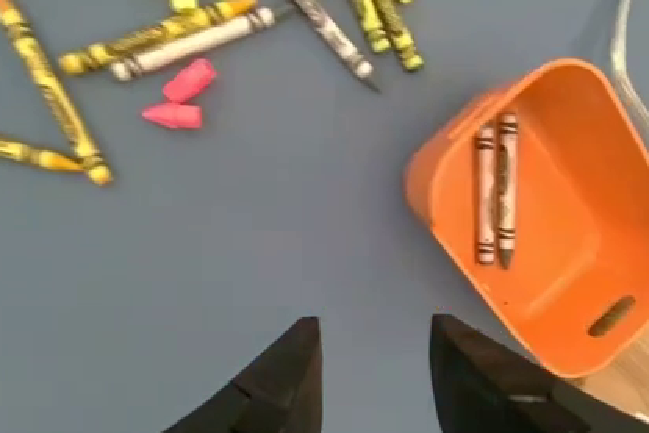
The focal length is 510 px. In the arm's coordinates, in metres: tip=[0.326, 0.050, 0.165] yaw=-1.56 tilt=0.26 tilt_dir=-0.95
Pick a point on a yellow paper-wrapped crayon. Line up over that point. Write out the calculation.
Yellow paper-wrapped crayon: pixel (93, 58)
Going straight down, the gripper lands at: (280, 231)
Offset right in the picture ≈ -0.083 m
Offset up in the picture ≈ 0.082 m
Picture right, in the arm's axes = (cos(yaw), sin(yaw)) = (cos(-1.56), sin(-1.56)) = (0.011, -1.000)
Picture up, in the arm's axes = (-sin(yaw), cos(yaw)) = (1.000, 0.011)
Move = offset right × picture right + offset up × picture up = -0.083 × (0.011, -1.000) + 0.082 × (1.000, 0.011) = (0.081, 0.084) m
New position = tip + move = (0.326, 0.050) + (0.081, 0.084) = (0.407, 0.134) m
Distance to move = √(0.081² + 0.084²) = 0.117 m
Already lined up (within 0.02 m)? 0.117 ≥ 0.02, so no
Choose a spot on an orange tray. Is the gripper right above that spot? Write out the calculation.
Orange tray: pixel (602, 244)
Going straight down, the gripper lands at: (280, 231)
Offset right in the picture ≈ 0.201 m
Offset up in the picture ≈ -0.015 m
Picture right, in the arm's axes = (cos(yaw), sin(yaw)) = (cos(-1.56), sin(-1.56)) = (0.011, -1.000)
Picture up, in the arm's axes = (-sin(yaw), cos(yaw)) = (1.000, 0.011)
Move = offset right × picture right + offset up × picture up = 0.201 × (0.011, -1.000) + (-0.015) × (1.000, 0.011) = (-0.013, -0.201) m
New position = tip + move = (0.326, 0.050) + (-0.013, -0.201) = (0.313, -0.151) m
Distance to move = √((-0.013)² + (-0.201)²) = 0.201 m
Lined up (within 0.02 m)? 0.201 ≥ 0.02, so no
